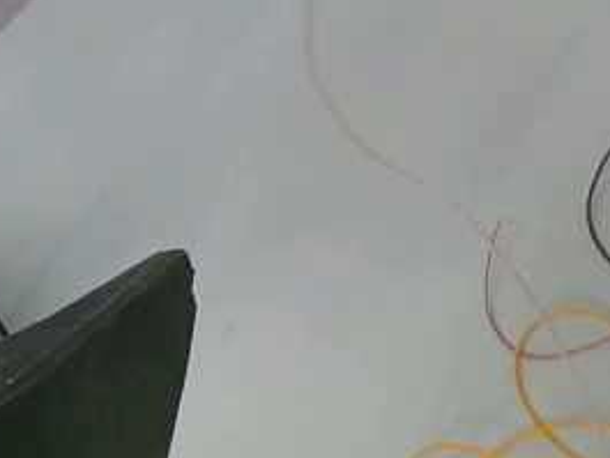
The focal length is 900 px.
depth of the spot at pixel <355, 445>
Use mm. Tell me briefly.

Along the camera's viewing axis, the spot at pixel <355, 445> is 408 mm out.

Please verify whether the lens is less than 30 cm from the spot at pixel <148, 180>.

no

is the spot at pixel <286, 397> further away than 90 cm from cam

no

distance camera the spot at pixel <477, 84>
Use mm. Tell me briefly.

The z-distance from the camera to the spot at pixel <477, 84> is 458 mm.

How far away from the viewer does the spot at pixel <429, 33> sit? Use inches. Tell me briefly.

The range from the camera to the spot at pixel <429, 33> is 19.3 in.

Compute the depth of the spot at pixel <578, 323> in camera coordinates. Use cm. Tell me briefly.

The distance from the camera to the spot at pixel <578, 323> is 37.7 cm.

